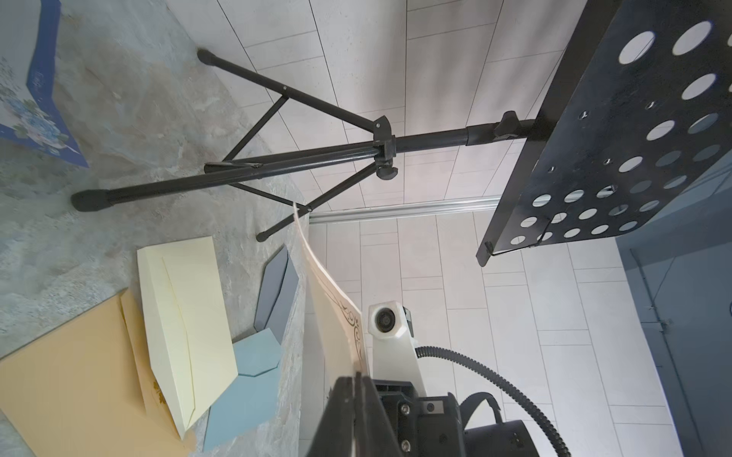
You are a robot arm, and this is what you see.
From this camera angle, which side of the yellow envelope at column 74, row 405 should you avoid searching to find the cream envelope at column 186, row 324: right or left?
Left
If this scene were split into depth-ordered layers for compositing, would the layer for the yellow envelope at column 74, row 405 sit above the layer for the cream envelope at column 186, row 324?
Yes
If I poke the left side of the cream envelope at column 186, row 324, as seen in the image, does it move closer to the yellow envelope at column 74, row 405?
No
